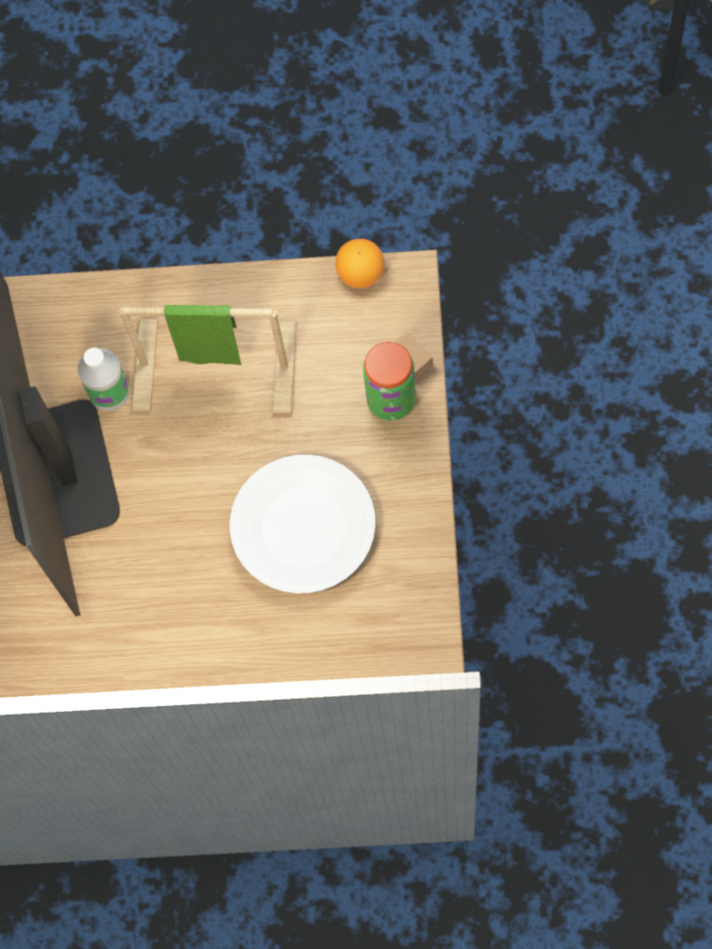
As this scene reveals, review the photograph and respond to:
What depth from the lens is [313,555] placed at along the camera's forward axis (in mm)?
2969

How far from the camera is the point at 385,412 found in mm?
3008

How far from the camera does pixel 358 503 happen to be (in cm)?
298.2

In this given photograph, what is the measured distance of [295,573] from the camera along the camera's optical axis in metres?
2.956

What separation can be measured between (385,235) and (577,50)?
0.592 metres

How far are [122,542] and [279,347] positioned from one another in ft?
1.282

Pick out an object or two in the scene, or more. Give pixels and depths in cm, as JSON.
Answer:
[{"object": "plate", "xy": [302, 524], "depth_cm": 298.8}, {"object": "jar", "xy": [389, 381], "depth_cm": 291.0}]

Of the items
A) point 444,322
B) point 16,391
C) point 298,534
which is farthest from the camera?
point 444,322

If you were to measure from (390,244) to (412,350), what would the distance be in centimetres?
92.9

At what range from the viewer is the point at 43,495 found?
9.055ft

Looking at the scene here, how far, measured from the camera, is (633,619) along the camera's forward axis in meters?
3.638

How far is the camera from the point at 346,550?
2.964 m

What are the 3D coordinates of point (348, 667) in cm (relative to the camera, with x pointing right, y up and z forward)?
(-1.2, -29.4, 291.0)

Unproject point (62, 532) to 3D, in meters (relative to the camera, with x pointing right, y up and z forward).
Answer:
(-0.459, -0.091, 2.997)

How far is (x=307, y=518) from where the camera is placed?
2.990 m

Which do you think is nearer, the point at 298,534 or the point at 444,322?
the point at 298,534

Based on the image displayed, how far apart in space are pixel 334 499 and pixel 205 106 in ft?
4.517

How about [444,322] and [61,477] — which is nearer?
[61,477]
